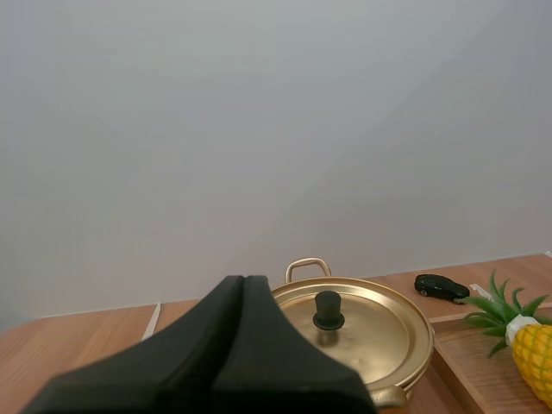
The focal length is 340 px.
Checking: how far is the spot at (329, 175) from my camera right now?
47.1 centimeters

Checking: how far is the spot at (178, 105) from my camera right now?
42.7 centimeters

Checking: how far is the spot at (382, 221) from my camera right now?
49.8 centimeters

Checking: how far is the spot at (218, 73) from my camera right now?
42.0 centimeters

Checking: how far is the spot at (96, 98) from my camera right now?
41.7 centimeters

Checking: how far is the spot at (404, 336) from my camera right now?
28.1 centimeters

